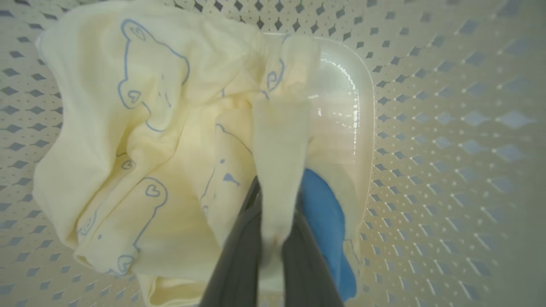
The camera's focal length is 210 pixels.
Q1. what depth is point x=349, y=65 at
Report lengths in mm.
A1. About 136 millimetres.

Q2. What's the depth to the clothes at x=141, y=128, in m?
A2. About 0.16 metres.

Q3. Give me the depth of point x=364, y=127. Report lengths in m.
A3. About 0.14 metres.

